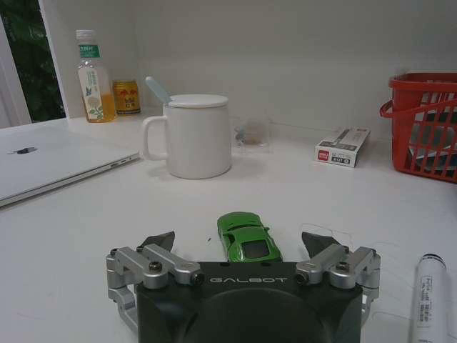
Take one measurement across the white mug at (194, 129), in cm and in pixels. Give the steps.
Physical size: about 11.7 cm
Edge pixels: (142, 125), (232, 132)
Size in the image = sqrt((232 - 142)^2 + (132 - 125)^2) = 90 px
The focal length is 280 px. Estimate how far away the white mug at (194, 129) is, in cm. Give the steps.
Distance from the camera = focal length * physical size / size in the image = 280 * 11.7 / 90 = 36.4 cm
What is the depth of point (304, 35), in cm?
53.8
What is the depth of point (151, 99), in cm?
86.7
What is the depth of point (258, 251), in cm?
19.2
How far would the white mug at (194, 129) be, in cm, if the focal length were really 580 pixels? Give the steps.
Distance from the camera = focal length * physical size / size in the image = 580 * 11.7 / 90 = 75.4 cm
